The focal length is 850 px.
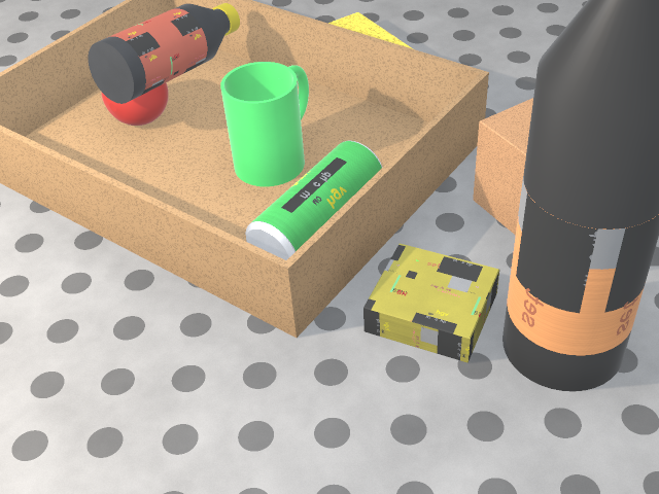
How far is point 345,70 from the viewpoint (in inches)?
34.18

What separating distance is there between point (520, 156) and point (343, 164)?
146 millimetres

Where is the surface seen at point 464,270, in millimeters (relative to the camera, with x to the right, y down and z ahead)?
(104, 18, 654)

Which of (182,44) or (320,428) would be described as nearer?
(320,428)

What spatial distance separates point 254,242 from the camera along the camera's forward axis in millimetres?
683

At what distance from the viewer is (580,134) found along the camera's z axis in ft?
1.504

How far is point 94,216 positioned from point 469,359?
34.4cm

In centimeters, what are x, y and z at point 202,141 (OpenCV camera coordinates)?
(-12.6, -10.4, 83.9)

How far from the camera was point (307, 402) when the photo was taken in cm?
60.6

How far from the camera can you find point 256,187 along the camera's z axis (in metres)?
0.782

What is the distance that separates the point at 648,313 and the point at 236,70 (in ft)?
1.326

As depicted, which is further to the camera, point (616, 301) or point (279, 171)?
point (279, 171)

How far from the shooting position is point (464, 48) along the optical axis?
0.945 metres

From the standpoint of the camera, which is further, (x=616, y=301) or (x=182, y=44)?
(x=182, y=44)

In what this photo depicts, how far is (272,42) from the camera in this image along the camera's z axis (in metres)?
0.908

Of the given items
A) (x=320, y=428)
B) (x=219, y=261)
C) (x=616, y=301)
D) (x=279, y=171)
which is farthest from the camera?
(x=279, y=171)

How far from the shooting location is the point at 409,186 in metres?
0.719

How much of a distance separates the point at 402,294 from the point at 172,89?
40.9 cm

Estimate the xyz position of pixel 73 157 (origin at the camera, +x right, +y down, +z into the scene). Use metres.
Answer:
(-0.251, -0.087, 0.831)

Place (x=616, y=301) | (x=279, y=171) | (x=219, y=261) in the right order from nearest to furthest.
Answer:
(x=616, y=301) → (x=219, y=261) → (x=279, y=171)

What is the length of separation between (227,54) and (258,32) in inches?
2.52

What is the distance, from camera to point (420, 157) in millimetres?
716

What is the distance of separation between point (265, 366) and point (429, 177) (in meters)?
0.234
